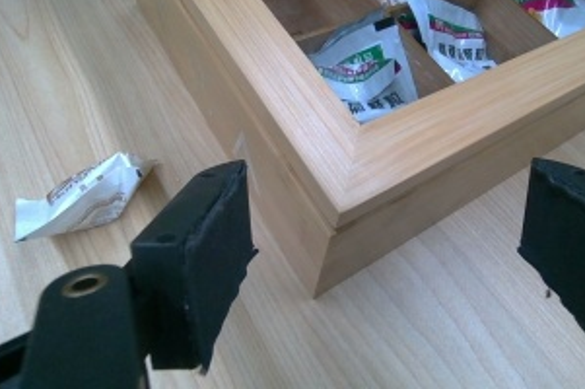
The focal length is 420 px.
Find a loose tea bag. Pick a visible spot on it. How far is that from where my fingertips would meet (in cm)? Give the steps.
Where the fingertips would meet: at (384, 180), depth ≈ 11.2 cm
Loose tea bag: at (80, 193), depth ≈ 17.6 cm
Ahead = object depth - fingertip depth = 17.6 - 11.2 = 6.4 cm
Right of the fingertips ≈ -12.2 cm
Down from the fingertips ≈ 0.9 cm
Distance = sqrt(ahead^2 + right^2 + down^2) = sqrt(6.4^2 + (-12.2)^2 + 0.9^2) = 13.8 cm
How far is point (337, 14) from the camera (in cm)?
22.5
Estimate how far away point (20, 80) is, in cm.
23.4
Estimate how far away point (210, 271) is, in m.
0.073
